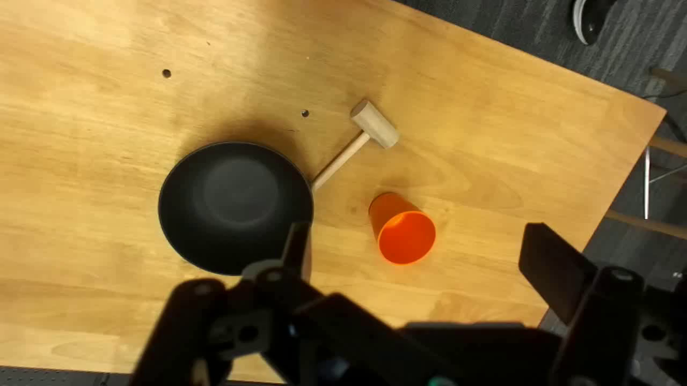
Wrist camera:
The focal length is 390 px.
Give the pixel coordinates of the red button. Can't see any red button.
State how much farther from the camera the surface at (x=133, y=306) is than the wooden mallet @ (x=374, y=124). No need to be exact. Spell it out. Seven centimetres.
